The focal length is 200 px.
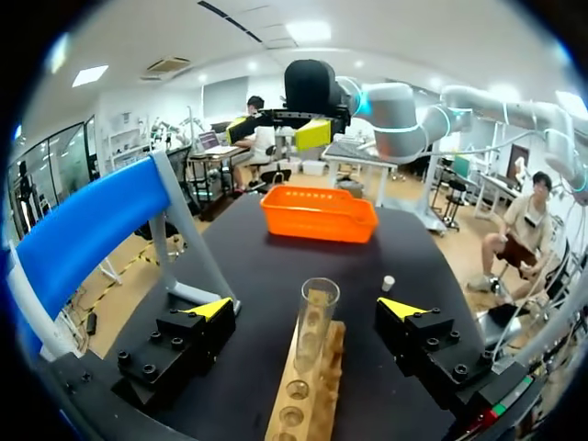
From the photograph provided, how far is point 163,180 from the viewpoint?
7.20 inches

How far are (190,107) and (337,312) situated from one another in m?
3.183

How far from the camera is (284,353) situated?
9.71 inches

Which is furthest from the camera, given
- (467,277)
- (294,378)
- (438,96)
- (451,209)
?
(438,96)

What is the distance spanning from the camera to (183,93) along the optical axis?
3787 millimetres

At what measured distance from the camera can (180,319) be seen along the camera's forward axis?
0.214 ft

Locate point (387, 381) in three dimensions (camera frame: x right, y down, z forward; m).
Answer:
(0.121, 0.220, 0.198)

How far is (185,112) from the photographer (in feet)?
13.629

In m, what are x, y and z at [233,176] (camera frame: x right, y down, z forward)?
(-0.976, -0.740, 2.550)

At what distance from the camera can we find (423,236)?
533 millimetres

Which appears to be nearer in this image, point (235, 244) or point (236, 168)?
point (235, 244)

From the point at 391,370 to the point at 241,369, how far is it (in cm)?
22.1

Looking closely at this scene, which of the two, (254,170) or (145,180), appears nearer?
(145,180)

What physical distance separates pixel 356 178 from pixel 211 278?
344.8 centimetres

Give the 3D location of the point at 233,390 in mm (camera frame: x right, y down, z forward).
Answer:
(-94, 219, 184)

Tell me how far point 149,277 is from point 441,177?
12.181 feet

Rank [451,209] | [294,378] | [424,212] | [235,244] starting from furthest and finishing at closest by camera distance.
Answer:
[451,209] > [424,212] > [235,244] > [294,378]

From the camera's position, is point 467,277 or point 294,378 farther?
point 467,277

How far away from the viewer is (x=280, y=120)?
0.253 m

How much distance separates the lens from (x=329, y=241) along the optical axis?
0.496 metres

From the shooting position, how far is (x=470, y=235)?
203.6 centimetres

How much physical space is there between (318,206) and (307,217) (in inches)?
5.51

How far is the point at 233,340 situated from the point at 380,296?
0.278 m
